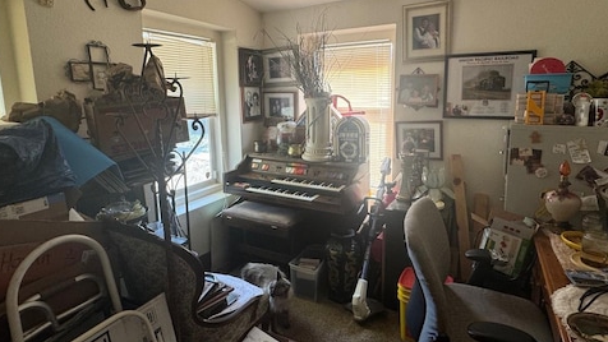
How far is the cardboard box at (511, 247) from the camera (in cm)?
155.1
